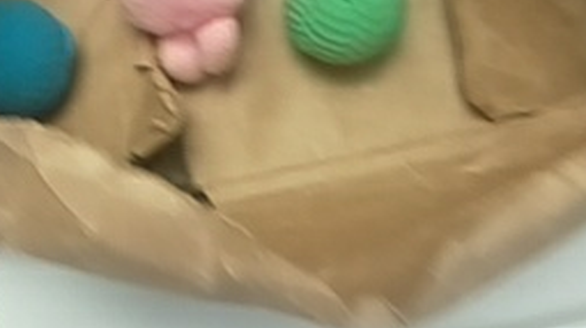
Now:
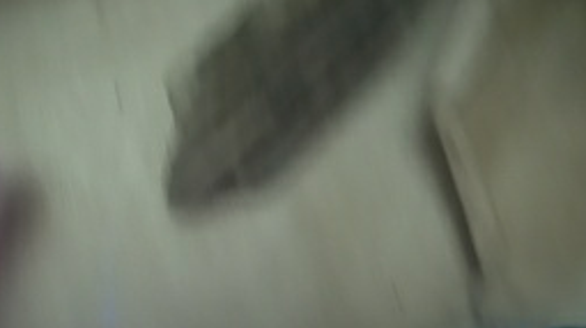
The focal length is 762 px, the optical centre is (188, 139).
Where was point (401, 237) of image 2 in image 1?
out of view
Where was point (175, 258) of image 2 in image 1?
out of view
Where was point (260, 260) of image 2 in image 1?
out of view
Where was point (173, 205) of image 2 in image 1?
out of view
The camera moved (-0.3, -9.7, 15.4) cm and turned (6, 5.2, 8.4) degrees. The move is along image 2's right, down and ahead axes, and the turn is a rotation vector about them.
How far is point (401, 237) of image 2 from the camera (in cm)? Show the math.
In image 1: out of view, so can't triangulate
Depth ≈ 12.9 cm
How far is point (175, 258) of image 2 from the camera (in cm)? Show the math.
In image 1: out of view, so can't triangulate
Depth ≈ 12.8 cm
